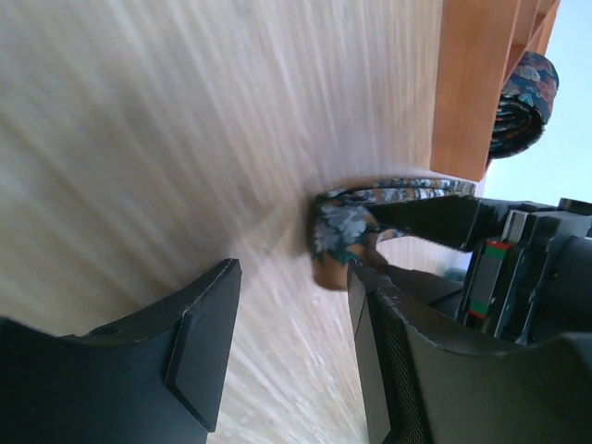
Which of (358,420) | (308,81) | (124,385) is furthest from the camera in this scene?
(358,420)

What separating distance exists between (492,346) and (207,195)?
3.88 inches

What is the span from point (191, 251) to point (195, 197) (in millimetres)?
20

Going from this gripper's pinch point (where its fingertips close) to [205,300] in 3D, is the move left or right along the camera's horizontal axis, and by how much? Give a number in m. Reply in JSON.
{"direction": "left", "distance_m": 0.022}

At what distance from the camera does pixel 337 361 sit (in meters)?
0.304

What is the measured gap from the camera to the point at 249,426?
0.684ft

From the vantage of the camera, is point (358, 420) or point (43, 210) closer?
point (43, 210)

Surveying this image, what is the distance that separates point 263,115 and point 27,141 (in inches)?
3.12

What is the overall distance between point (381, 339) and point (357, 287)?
0.121 feet

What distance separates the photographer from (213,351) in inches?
4.23

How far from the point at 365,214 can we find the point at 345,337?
0.161 metres

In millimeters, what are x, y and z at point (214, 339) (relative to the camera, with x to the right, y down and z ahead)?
(-25, 35, 108)

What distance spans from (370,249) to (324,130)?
6.2 centimetres

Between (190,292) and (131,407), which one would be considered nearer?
(131,407)

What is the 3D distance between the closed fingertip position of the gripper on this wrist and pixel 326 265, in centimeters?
3.2

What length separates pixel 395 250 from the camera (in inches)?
13.42

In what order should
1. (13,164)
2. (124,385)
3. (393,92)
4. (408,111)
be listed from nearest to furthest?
(124,385), (13,164), (393,92), (408,111)

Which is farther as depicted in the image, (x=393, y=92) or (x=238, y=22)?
(x=393, y=92)

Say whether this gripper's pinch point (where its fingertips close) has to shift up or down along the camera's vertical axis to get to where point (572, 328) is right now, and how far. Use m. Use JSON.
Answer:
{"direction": "down", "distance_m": 0.023}

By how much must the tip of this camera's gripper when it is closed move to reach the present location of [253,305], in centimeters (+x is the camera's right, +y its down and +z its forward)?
(-1.8, 2.3, 2.6)

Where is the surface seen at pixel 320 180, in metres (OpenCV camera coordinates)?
(0.012, -0.021, 0.191)

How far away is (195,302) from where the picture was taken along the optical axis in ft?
0.305

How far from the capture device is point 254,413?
0.209 metres

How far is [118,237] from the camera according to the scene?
0.346 feet

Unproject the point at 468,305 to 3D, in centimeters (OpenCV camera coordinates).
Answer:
(6.8, 3.3, 14.3)

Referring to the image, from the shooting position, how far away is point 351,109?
7.64 inches

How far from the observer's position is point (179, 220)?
0.402 feet
